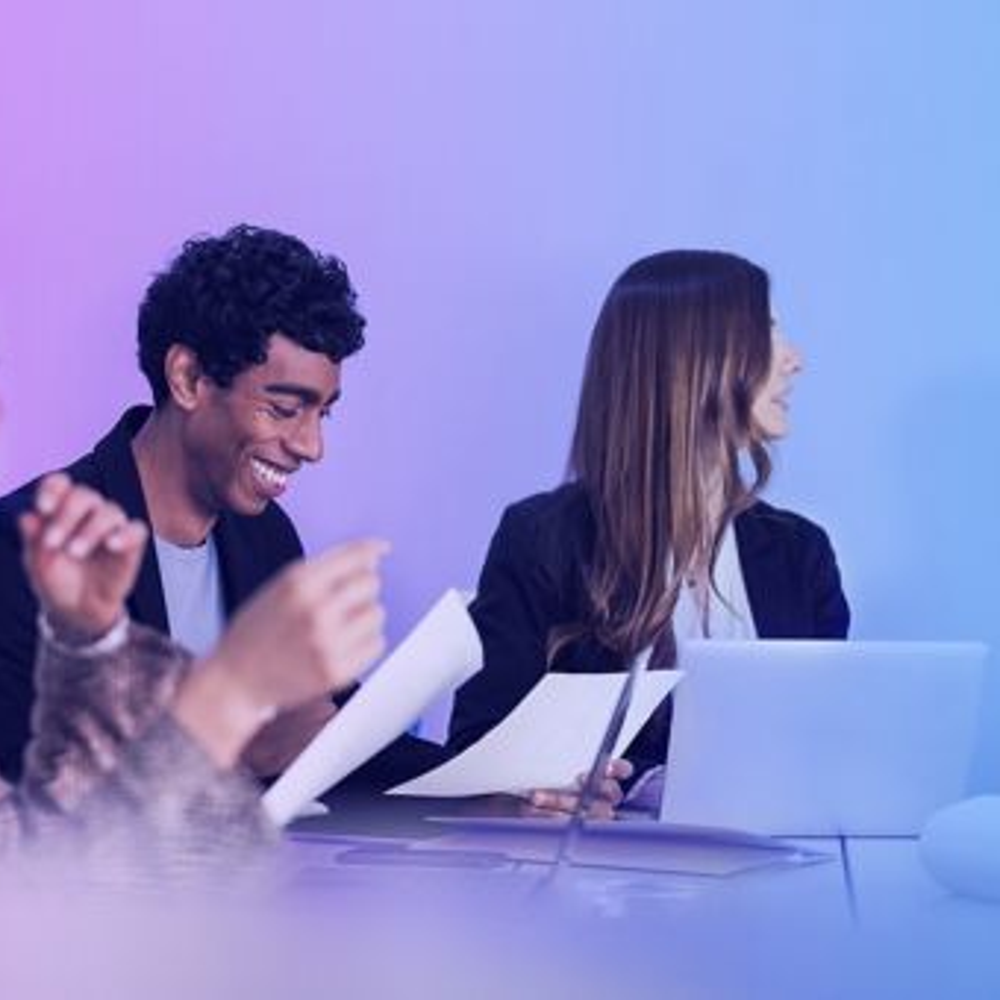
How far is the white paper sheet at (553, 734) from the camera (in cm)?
430.7
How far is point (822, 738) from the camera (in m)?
4.30
